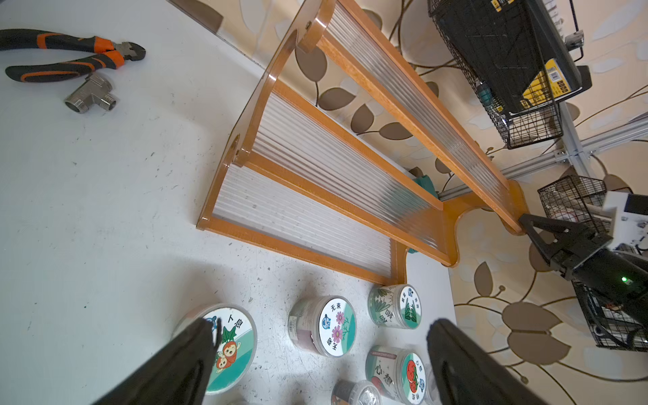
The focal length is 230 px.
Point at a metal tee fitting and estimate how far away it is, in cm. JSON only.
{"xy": [90, 94], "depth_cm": 30.0}
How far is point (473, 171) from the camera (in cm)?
33.5
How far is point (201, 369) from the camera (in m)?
0.09
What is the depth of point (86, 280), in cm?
26.2
